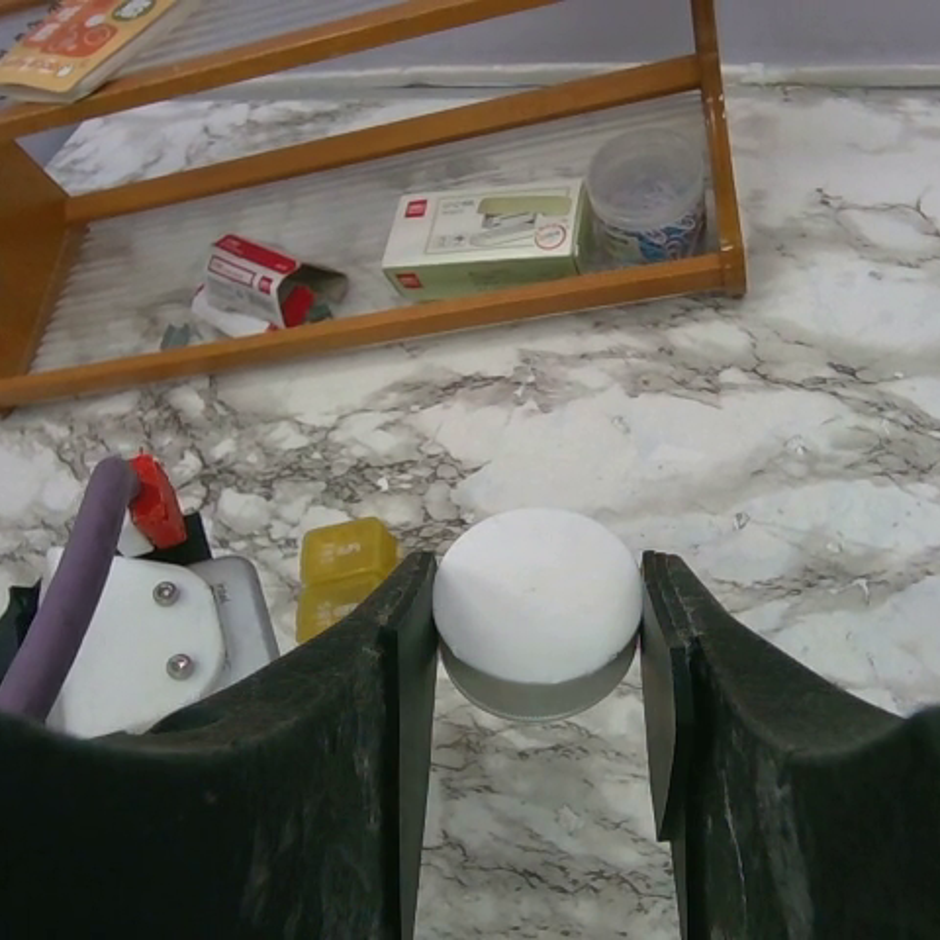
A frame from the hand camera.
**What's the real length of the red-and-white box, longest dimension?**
Around 3 inches long.

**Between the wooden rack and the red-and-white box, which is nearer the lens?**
That's the red-and-white box.

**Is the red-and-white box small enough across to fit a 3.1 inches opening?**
yep

